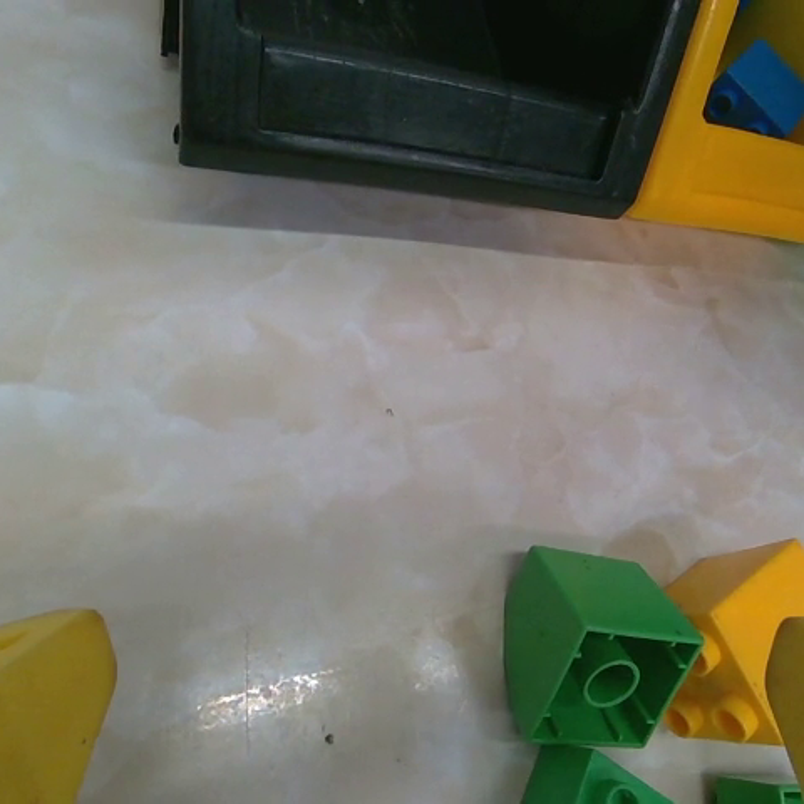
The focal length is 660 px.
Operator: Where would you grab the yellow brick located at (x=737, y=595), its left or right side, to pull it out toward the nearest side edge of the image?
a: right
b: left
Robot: a
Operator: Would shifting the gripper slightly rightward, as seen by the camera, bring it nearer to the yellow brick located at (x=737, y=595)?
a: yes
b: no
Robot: a
